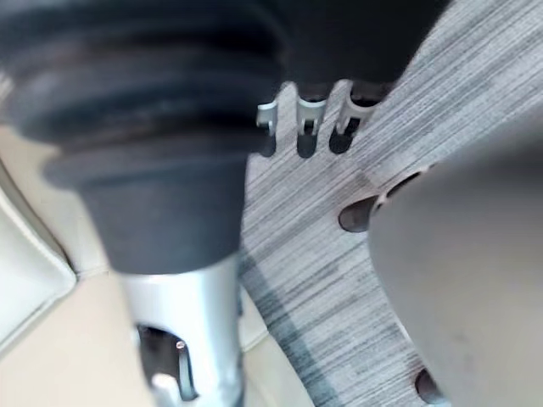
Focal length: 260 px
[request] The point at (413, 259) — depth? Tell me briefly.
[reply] Relative to the camera, the point at (413, 259) sits at a depth of 4.3in.
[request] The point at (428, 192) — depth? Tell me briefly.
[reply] Relative to the camera, the point at (428, 192) sits at a depth of 4.4in.
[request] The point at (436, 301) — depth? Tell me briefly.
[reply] Relative to the camera, the point at (436, 301) sits at a depth of 3.9in.
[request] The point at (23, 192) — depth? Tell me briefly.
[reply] Relative to the camera, the point at (23, 192) sits at a depth of 10.5in.
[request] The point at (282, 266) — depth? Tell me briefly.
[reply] Relative to the camera, the point at (282, 266) sits at a depth of 22.8in.
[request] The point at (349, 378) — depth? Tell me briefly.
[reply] Relative to the camera, the point at (349, 378) sits at a depth of 20.6in.
